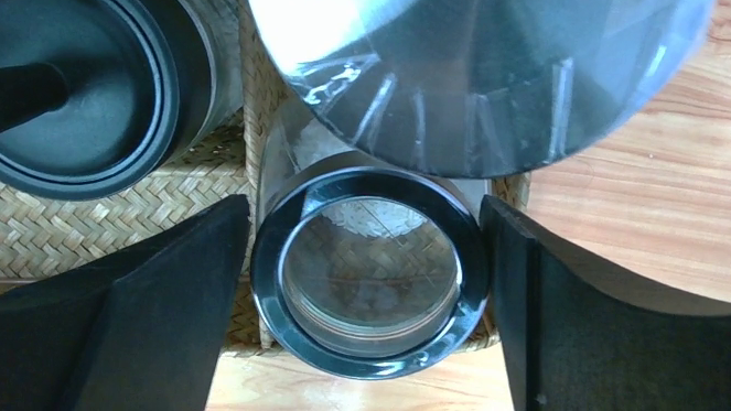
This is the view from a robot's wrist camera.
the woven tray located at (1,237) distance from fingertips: 8 in
